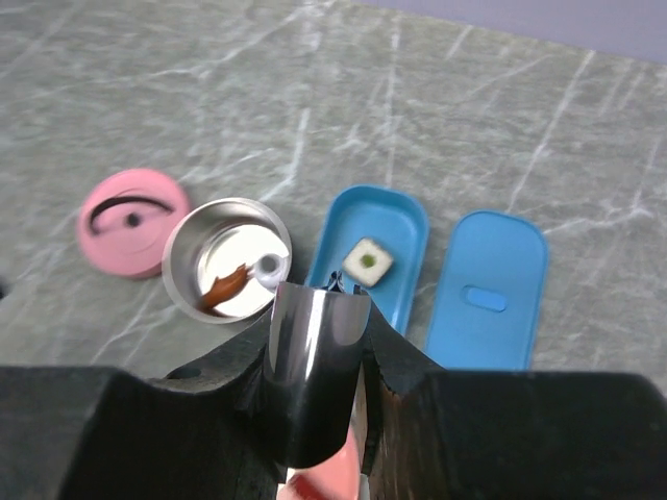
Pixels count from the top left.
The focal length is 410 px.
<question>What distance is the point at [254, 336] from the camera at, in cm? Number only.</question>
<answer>9.9</answer>
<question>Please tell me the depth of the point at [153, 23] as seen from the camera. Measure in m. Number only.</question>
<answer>0.532</answer>
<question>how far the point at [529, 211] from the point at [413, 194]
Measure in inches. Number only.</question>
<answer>5.1</answer>
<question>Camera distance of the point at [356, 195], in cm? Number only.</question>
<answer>42.9</answer>
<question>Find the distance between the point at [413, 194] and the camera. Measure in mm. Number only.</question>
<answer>457</answer>
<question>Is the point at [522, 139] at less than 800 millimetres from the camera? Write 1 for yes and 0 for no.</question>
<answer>1</answer>
